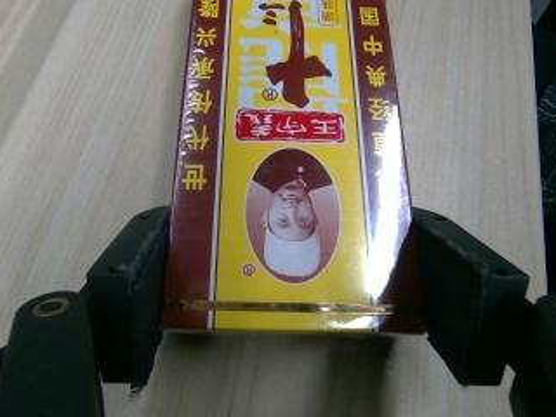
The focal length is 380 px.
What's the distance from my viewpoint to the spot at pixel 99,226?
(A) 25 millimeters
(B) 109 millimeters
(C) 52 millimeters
(B)
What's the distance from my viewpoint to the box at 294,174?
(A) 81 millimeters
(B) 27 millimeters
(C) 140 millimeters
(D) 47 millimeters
(A)
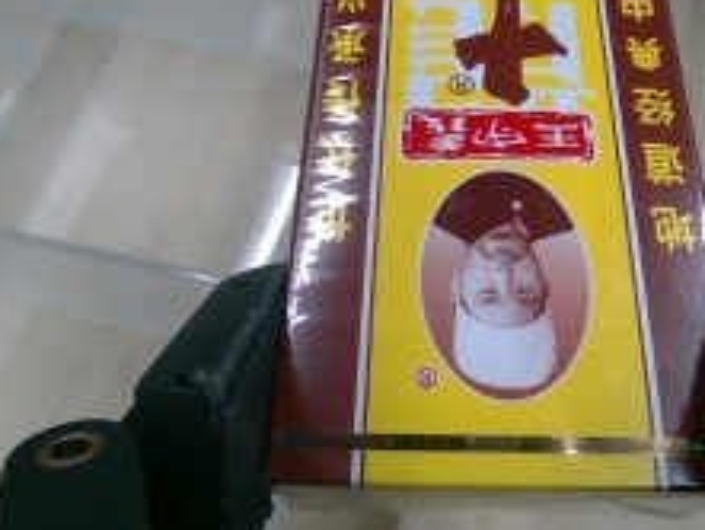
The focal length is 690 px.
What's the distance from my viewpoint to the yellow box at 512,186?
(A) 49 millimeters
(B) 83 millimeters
(B)
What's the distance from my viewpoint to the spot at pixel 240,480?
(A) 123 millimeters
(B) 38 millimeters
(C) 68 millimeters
(C)
